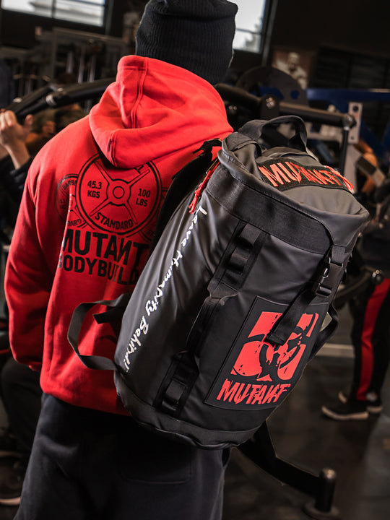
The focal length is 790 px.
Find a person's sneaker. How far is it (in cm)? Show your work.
Position in the image: (369, 402)
Edge pixels: (339, 394), (383, 406)
Span in pixels = √((383 − 339)² + (406 − 394)²) = 46 px
Actual span ≈ 24.5 cm
Distance = focal length × actual span / span in pixels = 790 × 24.5 / 46 = 420.8 cm
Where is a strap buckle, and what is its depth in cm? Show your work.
Position in the image: (326, 278)
Edge pixels: (319, 295), (334, 263)
Span in pixels = √((334 − 319)² + (295 − 263)²) = 35 px
Actual span ≈ 6.3 cm
Distance = focal length × actual span / span in pixels = 790 × 6.3 / 35 = 142.2 cm
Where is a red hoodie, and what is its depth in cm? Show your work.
Position in the image: (100, 218)
Edge pixels: (42, 388), (164, 62)
Span in pixels = √((164 − 42)² + (388 − 62)²) = 348 px
Actual span ≈ 74.2 cm
Distance = focal length × actual span / span in pixels = 790 × 74.2 / 348 = 168.4 cm
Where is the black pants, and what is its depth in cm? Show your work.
Position in the image: (116, 471)
Edge pixels: (31, 458), (222, 487)
Span in pixels = √((222 − 31)² + (487 − 458)²) = 193 px
Actual span ≈ 41.1 cm
Distance = focal length × actual span / span in pixels = 790 × 41.1 / 193 = 168.2 cm
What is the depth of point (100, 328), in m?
1.70
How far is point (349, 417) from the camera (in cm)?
410.0
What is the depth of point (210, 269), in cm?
140.3
